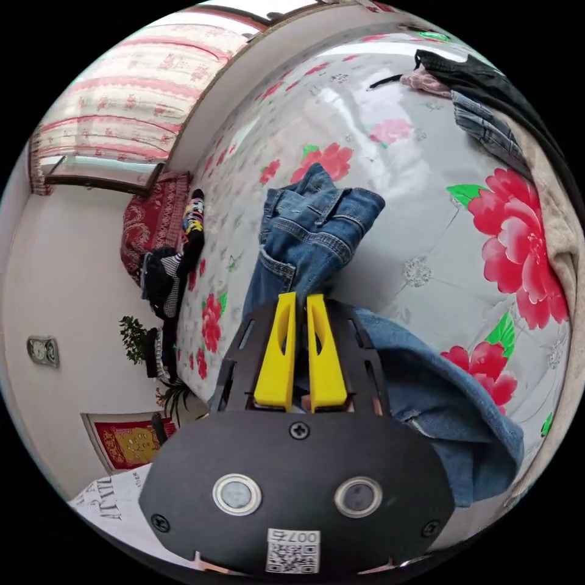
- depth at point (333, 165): 27.3 cm
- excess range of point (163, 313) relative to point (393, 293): 74.4 cm
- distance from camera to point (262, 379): 6.7 cm
